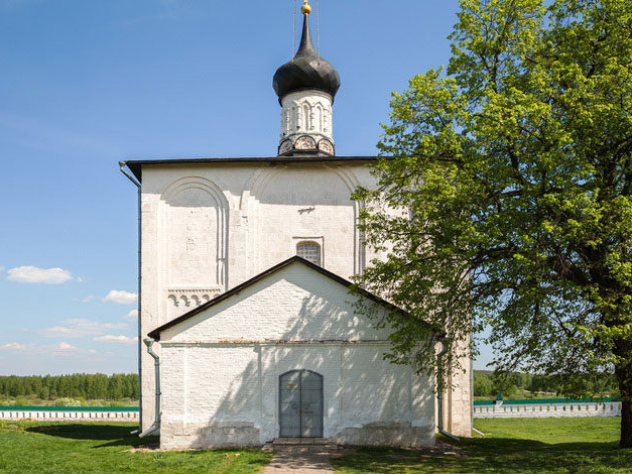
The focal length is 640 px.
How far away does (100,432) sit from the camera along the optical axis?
22544mm

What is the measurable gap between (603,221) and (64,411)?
27.4m

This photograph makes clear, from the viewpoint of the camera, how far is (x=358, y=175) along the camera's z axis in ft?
67.9

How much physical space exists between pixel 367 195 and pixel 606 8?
6.11 m

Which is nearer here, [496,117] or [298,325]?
[496,117]

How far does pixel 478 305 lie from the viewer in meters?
13.5

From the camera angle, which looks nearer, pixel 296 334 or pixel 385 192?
pixel 296 334

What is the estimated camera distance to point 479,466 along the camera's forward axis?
12396 millimetres

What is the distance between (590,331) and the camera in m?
11.2

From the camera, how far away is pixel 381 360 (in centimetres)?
1510

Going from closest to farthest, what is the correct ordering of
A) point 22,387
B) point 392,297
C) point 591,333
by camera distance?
point 591,333, point 392,297, point 22,387

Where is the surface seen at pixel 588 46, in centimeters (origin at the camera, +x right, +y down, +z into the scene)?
(542, -379, 1258)

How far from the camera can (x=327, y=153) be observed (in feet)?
81.8

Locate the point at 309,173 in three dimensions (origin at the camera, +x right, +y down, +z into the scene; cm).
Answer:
(-20, -206, 2077)

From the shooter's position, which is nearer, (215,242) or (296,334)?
(296,334)

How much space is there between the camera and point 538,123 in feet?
38.9

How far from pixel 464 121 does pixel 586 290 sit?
4.03 m

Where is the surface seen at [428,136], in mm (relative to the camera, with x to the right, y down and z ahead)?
(2316, -2061, 13017)

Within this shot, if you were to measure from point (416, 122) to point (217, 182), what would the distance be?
28.9 feet

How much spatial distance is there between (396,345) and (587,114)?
21.9ft

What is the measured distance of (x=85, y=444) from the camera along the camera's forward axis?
17.5m

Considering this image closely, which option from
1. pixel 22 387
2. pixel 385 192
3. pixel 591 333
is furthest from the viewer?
pixel 22 387

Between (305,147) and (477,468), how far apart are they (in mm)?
15121
